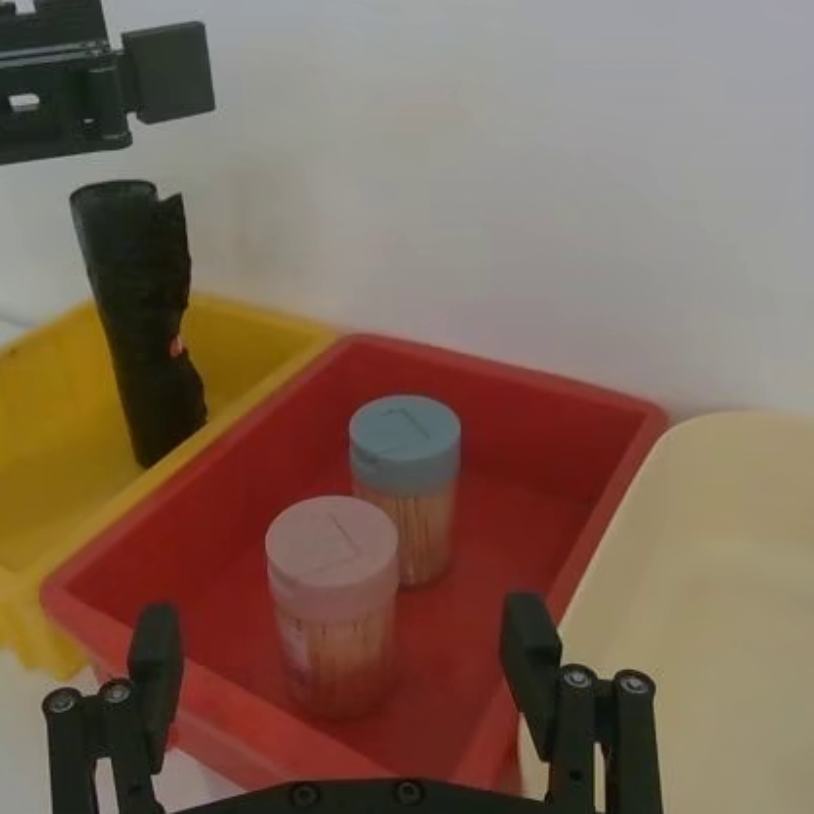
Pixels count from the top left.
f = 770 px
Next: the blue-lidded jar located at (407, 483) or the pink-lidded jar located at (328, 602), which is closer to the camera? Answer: the pink-lidded jar
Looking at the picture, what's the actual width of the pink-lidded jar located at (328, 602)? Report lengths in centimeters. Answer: approximately 4.7 cm
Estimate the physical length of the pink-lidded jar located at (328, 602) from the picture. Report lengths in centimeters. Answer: approximately 9.2 cm
